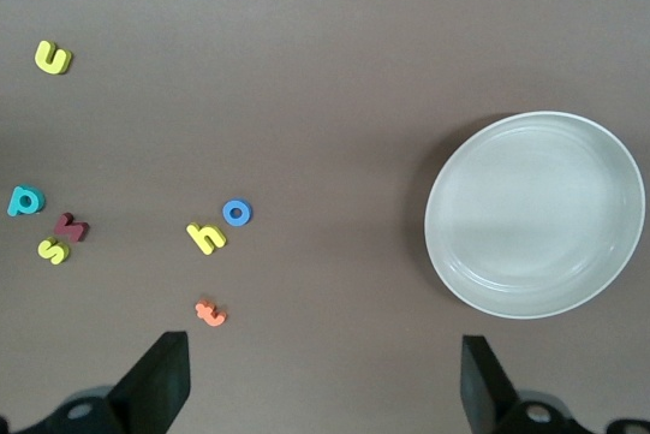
how much further forward from the gripper tips to the beige plate at 535,214
In millimetres, please.
=> 272mm
Must the jaws be moved left so they line up with the beige plate at 535,214?
=> no
